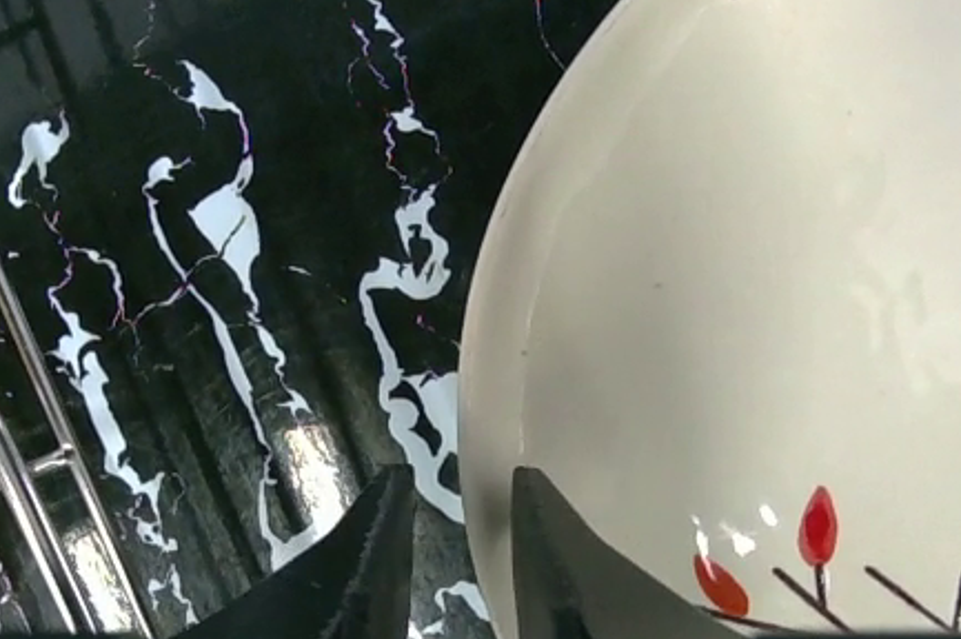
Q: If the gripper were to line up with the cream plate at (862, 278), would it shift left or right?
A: right
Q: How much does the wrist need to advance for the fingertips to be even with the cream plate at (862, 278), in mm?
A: 34 mm
